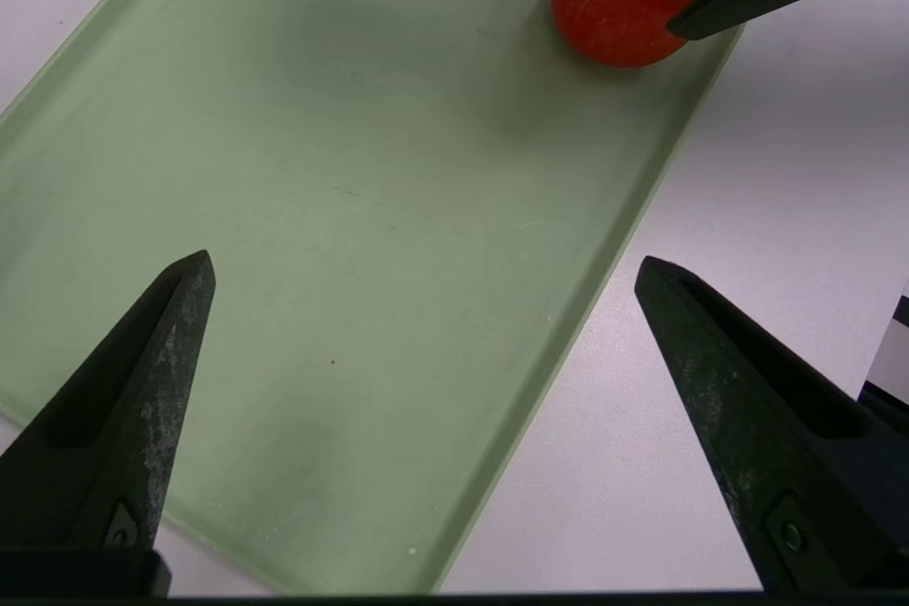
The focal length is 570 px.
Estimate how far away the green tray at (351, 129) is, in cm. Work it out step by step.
Actual span ≈ 27.3 cm
Edge pixels: (50, 61), (568, 346)
Span in pixels = √((568 − 50)² + (346 − 61)²) = 591 px
Distance from the camera = focal length × actual span ÷ span in pixels = 570 × 27.3 ÷ 591 = 26.3 cm
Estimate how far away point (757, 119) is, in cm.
29.8
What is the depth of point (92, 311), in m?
0.248
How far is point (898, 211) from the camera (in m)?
0.296
